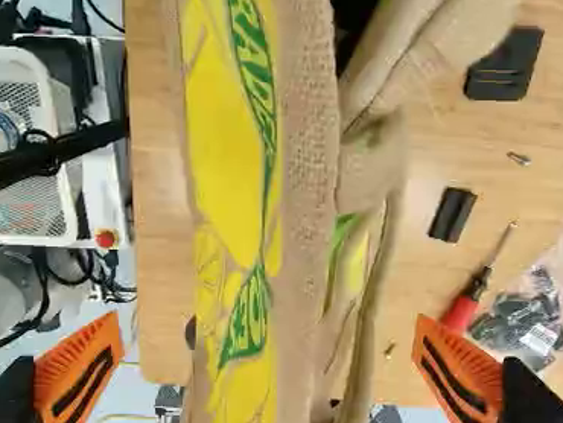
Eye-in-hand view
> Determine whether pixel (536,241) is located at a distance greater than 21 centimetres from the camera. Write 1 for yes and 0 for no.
1
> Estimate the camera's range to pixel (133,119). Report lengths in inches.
15.0 inches, roughly.
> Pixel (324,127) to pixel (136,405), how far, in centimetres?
About 171.2 centimetres apart.
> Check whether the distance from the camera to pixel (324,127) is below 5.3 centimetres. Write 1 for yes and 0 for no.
0
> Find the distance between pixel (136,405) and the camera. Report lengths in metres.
I'd estimate 1.446 metres.
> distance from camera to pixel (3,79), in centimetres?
44.7 centimetres from the camera.
